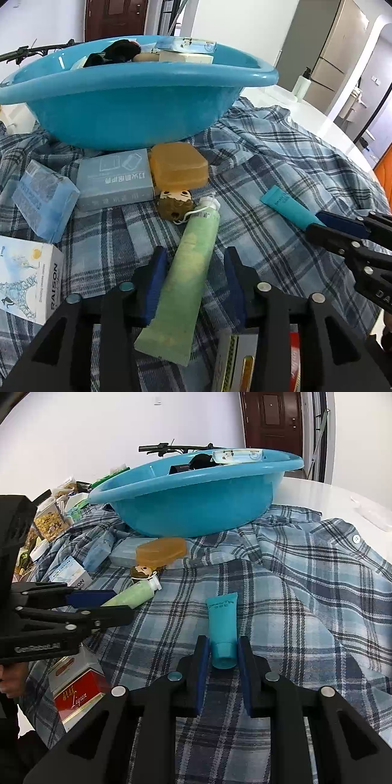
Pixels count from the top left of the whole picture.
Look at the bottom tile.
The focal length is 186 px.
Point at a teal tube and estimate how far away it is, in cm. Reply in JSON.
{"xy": [223, 630], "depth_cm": 12.5}
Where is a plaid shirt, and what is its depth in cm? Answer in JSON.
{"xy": [327, 603], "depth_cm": 14.6}
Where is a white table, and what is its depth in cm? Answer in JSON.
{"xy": [355, 515], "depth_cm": 25.6}
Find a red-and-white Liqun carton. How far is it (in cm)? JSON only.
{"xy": [77, 697], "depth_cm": 8.7}
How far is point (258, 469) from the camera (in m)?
0.129
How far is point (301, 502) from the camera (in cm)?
28.1
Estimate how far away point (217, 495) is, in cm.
16.4
